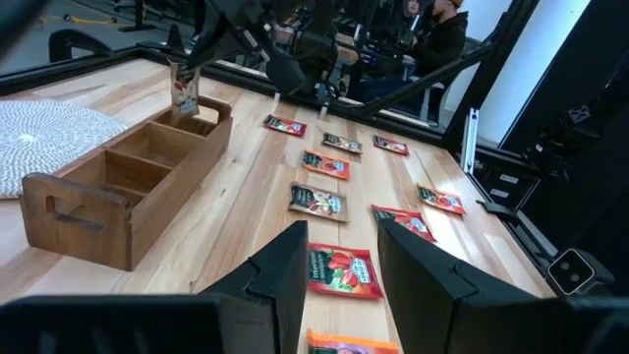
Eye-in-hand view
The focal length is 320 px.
Need depth of pixel <28, 126> from the camera. Report lengths in metres. Number only.
0.352
Which lies at the greater depth: pixel <542, 109> or pixel <245, 233>?
pixel <542, 109>
Figure out whether pixel <158, 271> or pixel <445, 323> is nearer the camera.
pixel <445, 323>
What is the depth value of pixel <183, 212> in metres? Number only.
0.319
